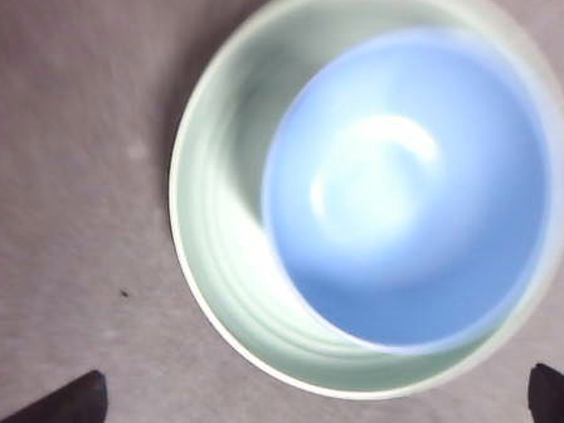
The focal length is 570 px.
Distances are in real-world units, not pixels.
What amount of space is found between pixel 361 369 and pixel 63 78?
203 millimetres

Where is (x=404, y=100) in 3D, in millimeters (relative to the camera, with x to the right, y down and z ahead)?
(62, -56, 290)

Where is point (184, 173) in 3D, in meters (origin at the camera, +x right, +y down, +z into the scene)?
(-0.045, -0.017, 0.268)

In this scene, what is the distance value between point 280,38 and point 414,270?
0.132 meters

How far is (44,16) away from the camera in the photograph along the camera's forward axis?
0.273 m

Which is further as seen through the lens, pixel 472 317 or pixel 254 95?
pixel 254 95

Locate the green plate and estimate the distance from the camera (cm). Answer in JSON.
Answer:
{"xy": [215, 232], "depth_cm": 28.2}

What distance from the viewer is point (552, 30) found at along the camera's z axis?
309 mm

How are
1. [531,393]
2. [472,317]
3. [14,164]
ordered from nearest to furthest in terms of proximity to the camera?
[531,393] → [472,317] → [14,164]

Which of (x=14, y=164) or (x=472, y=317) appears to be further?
(x=14, y=164)

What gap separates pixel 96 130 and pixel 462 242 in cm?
18.7

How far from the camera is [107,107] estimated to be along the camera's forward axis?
0.280 meters

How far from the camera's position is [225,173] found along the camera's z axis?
28.2 centimetres

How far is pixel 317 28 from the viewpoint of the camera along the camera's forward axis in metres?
0.280

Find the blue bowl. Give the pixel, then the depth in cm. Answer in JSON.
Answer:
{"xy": [406, 189], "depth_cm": 30.0}

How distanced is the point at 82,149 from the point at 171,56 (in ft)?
0.201

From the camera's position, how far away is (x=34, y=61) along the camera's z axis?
0.900 ft

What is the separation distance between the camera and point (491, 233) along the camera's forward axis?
276 millimetres

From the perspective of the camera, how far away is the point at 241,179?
28.5 cm
